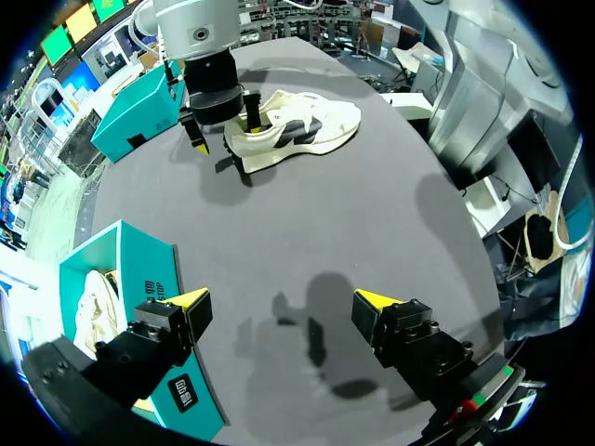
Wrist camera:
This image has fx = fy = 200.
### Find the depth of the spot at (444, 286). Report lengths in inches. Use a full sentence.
The camera sees the spot at (444, 286) at a depth of 10.4 inches.

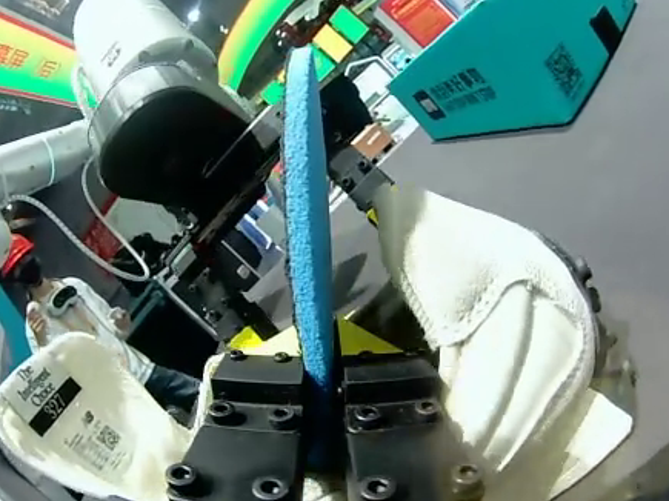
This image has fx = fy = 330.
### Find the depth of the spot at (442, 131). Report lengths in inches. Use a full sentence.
The camera sees the spot at (442, 131) at a depth of 19.9 inches.

